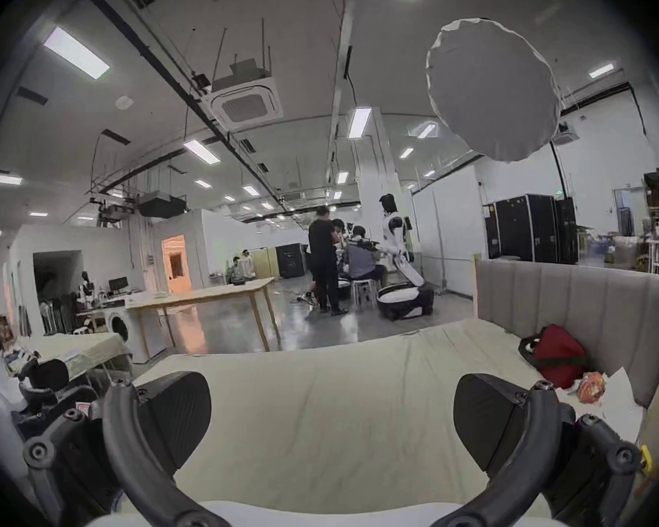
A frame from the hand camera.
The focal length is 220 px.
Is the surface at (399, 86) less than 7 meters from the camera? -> yep
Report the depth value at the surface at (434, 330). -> approx. 1.07 meters
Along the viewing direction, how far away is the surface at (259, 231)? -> approx. 8.33 meters
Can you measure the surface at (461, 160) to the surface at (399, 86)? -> approx. 4.98 meters
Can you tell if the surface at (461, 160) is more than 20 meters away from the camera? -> nope
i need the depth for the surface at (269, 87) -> approx. 2.24 meters
